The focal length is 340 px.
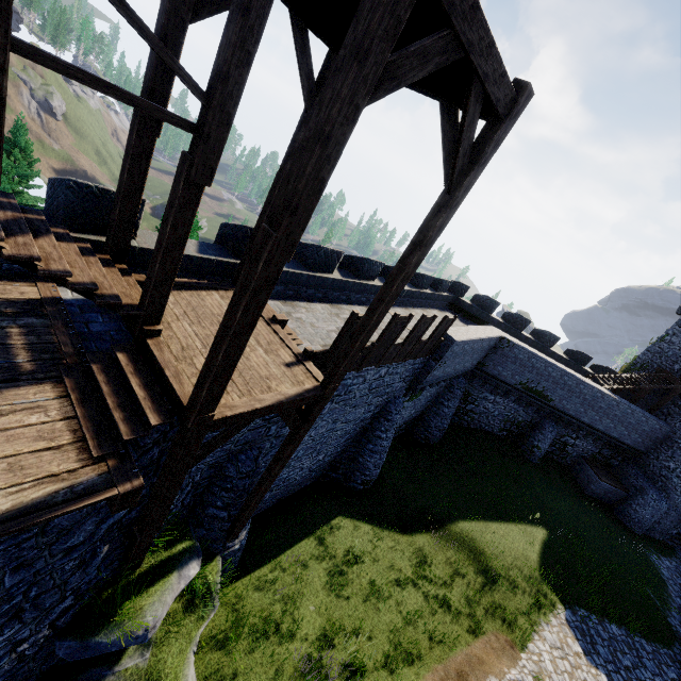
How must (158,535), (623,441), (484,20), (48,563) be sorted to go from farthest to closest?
(623,441) > (158,535) > (48,563) > (484,20)

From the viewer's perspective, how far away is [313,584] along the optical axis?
38.8ft

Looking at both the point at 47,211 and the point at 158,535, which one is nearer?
the point at 47,211

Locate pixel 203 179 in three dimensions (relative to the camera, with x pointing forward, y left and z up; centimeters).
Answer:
(470, 189, 223)

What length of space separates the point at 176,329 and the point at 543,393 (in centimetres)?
2387

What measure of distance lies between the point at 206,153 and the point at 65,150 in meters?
97.9

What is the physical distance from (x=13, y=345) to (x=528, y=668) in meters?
17.2

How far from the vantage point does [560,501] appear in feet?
72.5

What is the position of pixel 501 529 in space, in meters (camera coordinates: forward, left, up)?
(17.55, -8.31, -9.73)

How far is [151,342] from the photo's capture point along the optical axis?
19.0 feet

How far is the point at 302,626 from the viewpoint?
1033 cm

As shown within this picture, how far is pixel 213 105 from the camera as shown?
4203 mm

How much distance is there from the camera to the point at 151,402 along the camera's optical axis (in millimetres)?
5105

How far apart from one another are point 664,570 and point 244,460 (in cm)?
2829

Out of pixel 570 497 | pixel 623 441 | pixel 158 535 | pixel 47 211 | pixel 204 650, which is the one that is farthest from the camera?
pixel 623 441

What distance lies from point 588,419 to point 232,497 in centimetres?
2544

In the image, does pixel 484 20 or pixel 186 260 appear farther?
pixel 186 260

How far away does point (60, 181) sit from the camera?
21.1 feet

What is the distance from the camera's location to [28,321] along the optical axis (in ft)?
18.8

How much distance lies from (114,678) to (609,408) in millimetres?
28753

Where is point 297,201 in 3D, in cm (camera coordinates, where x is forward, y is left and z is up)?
(344, 44, 140)

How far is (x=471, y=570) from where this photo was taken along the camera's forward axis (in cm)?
1496
